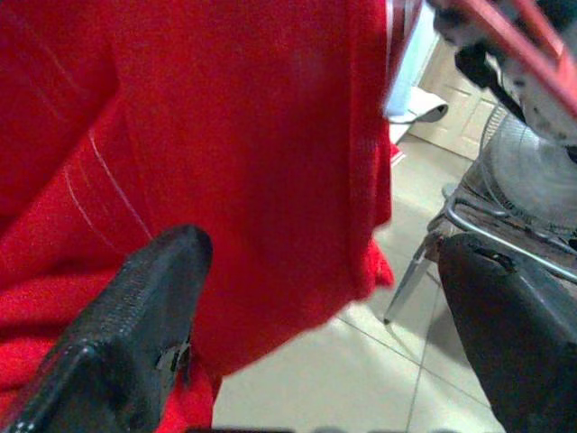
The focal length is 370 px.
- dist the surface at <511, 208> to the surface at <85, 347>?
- approximately 1018 mm
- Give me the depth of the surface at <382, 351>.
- approximately 937 mm
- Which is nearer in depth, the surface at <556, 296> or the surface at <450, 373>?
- the surface at <556, 296>
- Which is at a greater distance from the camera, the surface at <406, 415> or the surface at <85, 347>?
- the surface at <406, 415>
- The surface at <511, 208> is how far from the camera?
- approximately 895 mm
